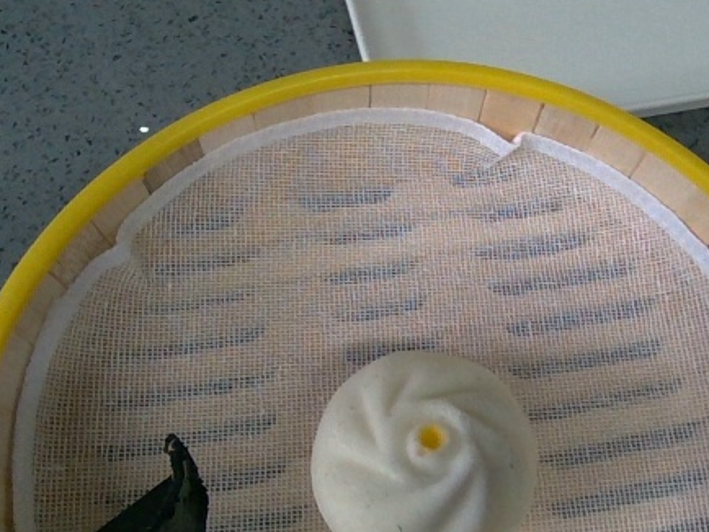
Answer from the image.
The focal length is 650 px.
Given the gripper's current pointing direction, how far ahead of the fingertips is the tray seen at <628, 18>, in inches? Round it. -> 10 in along the approach axis.
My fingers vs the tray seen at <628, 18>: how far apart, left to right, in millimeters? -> It comes to 85 mm right.
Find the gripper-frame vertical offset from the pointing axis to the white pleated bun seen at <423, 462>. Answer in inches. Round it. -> The gripper should go 1 in down.
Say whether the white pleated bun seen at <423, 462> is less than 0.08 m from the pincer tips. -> Yes
